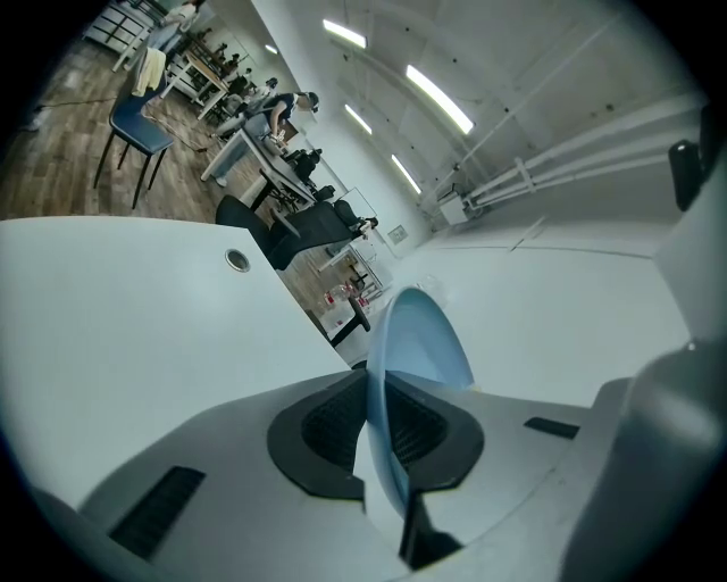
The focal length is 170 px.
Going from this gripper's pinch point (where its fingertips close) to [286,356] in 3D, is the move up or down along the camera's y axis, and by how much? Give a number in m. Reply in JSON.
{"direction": "down", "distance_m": 0.078}

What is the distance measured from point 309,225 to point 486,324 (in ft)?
4.549

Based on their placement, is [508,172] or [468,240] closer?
[508,172]

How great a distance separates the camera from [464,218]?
2.991 m

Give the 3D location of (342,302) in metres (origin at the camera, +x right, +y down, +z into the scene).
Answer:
(-0.309, 0.161, 2.063)

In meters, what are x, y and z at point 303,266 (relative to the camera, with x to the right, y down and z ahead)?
(-0.986, -0.355, 2.543)

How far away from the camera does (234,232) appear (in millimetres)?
366

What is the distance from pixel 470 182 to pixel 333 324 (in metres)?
3.458

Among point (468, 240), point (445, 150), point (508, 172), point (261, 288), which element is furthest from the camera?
point (445, 150)

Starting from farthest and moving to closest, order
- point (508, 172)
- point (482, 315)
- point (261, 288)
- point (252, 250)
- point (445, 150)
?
point (445, 150)
point (508, 172)
point (482, 315)
point (252, 250)
point (261, 288)

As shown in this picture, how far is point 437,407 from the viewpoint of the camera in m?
0.066

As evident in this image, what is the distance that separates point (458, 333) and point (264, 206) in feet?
10.324

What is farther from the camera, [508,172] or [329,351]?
[508,172]

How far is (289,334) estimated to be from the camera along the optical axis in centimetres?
35.0

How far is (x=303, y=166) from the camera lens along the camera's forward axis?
269.9 cm

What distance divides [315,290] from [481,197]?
284.1 cm

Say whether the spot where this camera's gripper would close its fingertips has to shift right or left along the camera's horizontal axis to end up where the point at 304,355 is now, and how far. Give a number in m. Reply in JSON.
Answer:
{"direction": "left", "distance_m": 0.147}

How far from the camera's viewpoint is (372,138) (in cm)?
436.1

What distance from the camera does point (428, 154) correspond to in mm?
3397

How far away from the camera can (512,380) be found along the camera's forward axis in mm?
509

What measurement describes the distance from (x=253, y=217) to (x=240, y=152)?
1.332 metres

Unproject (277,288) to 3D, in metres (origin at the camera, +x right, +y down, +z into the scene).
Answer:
(-0.230, -0.004, 0.410)

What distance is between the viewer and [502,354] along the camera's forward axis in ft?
2.111

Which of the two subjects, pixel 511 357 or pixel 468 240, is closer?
pixel 511 357

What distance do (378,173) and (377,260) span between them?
3.570 meters

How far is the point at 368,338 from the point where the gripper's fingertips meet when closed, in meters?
1.364

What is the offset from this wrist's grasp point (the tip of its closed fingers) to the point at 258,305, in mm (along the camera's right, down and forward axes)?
(-234, -21, 210)
